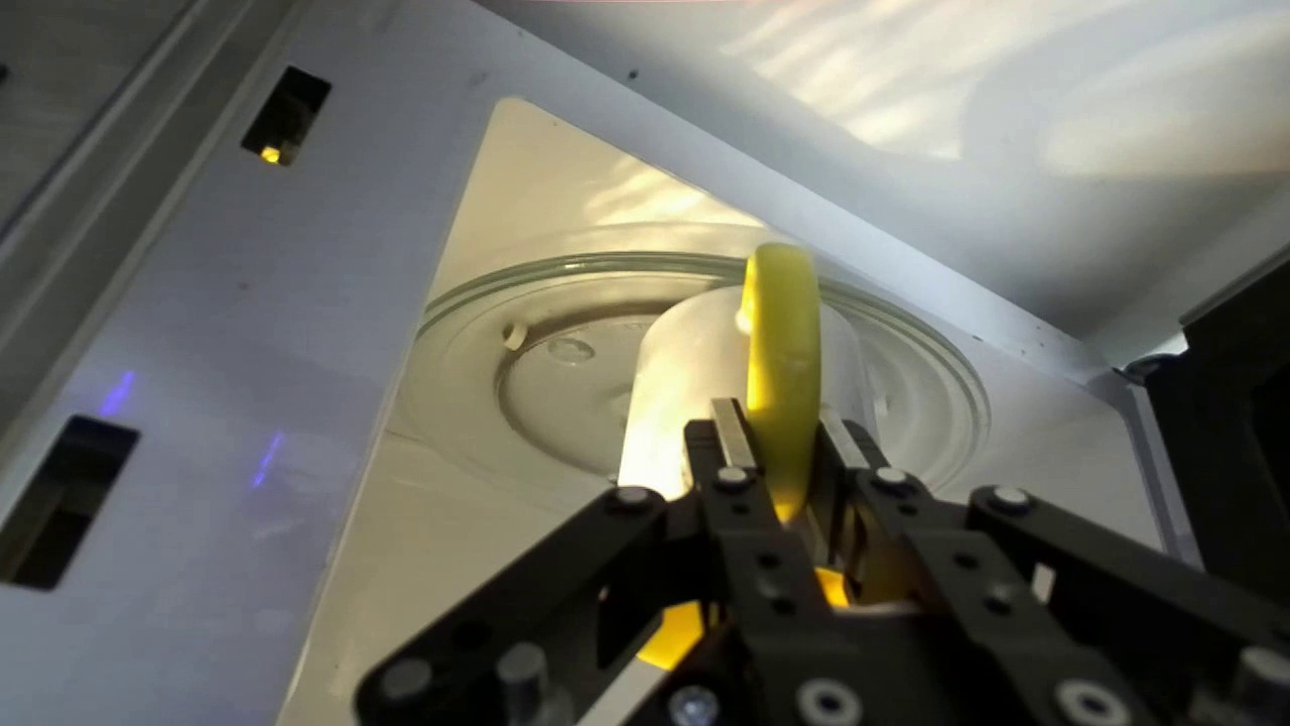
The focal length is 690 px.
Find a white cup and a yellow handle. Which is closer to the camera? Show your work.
White cup: at (675, 383), depth ≈ 19.6 cm
Yellow handle: at (785, 344), depth ≈ 15.6 cm
Comparison: 15.6 < 19.6
Closer to the camera: yellow handle
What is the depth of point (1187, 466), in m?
0.27
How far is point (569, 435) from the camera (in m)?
0.36
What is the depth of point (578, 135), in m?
0.20
